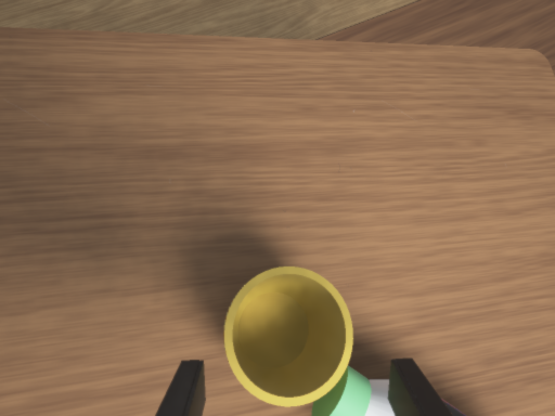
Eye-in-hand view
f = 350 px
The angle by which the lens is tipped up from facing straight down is 20 degrees.
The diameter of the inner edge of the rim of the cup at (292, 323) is 5.2 cm.
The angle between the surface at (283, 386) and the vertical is 6 degrees.
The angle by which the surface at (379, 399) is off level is 47 degrees.
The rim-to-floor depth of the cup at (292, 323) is 4.1 cm.
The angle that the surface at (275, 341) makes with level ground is 0 degrees.
